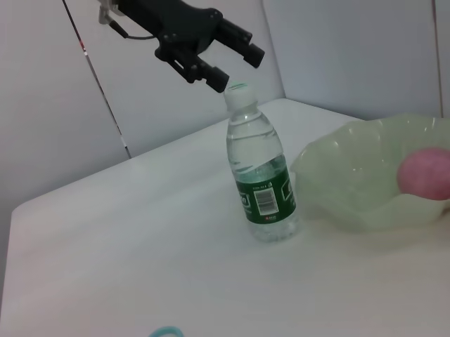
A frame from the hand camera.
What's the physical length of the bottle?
180 mm.

